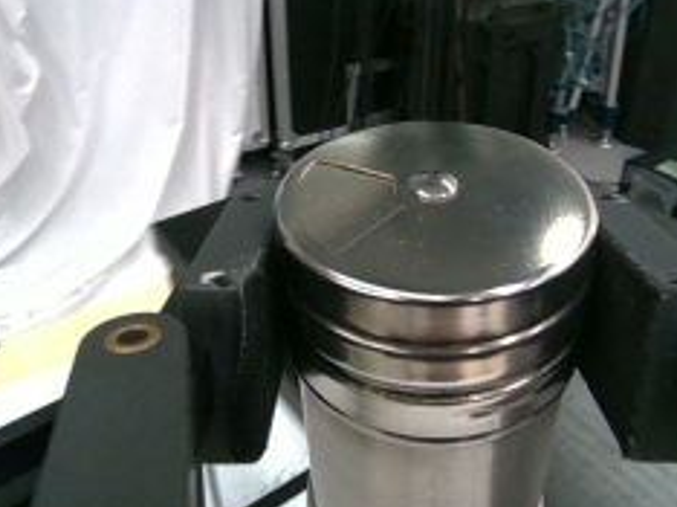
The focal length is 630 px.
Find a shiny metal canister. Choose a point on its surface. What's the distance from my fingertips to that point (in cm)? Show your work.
Where the fingertips would meet: pixel (413, 229), depth ≈ 11.2 cm
Shiny metal canister: pixel (438, 215), depth ≈ 7.9 cm
Ahead = object depth - fingertip depth = 7.9 - 11.2 = -3.3 cm
Right of the fingertips ≈ 0.1 cm
Down from the fingertips ≈ -0.4 cm
Straight-line distance = √(ahead² + right² + down²) = √((-3.3)² + 0.1² + (-0.4)²) = 3.3 cm
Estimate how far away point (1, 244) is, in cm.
164.6
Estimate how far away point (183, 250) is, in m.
0.274
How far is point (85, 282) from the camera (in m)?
1.582
